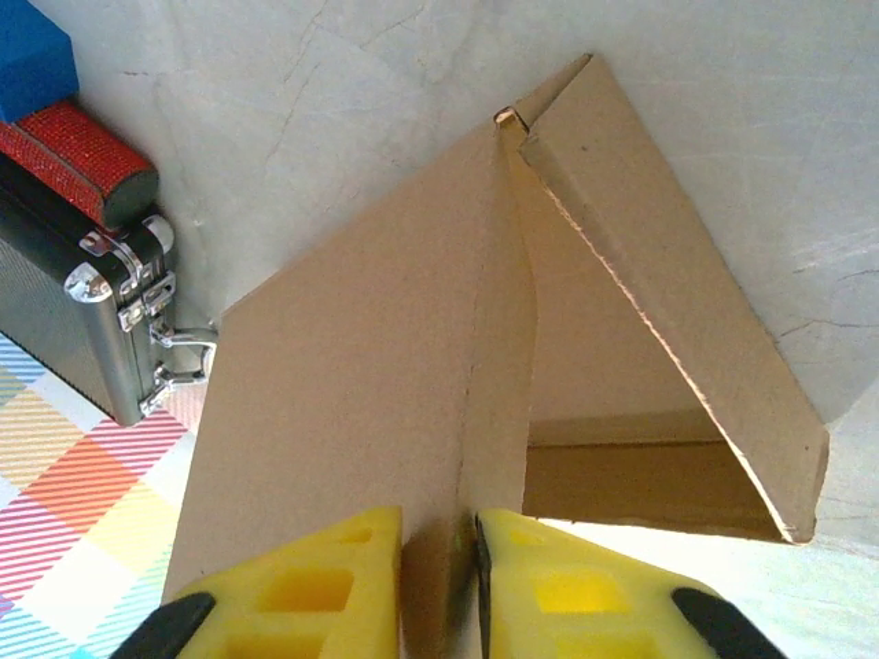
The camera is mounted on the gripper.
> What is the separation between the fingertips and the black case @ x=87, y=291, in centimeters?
25.8
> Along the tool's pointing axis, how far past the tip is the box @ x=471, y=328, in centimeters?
3.3
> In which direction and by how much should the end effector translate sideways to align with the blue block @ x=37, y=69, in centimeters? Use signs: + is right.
-17.6
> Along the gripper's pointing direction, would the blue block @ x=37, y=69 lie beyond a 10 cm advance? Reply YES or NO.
YES
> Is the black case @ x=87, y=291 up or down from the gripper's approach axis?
down
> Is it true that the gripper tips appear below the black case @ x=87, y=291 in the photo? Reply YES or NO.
YES
